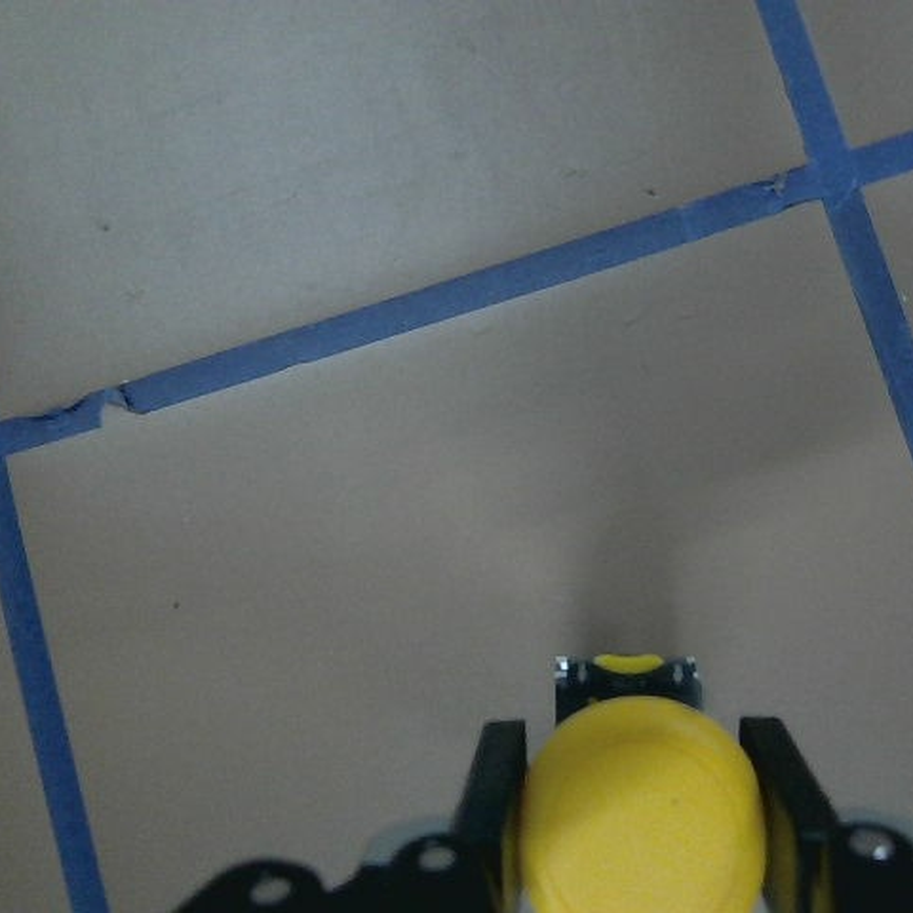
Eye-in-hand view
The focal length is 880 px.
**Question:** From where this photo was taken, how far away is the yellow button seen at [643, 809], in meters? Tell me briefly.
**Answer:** 0.139 m.

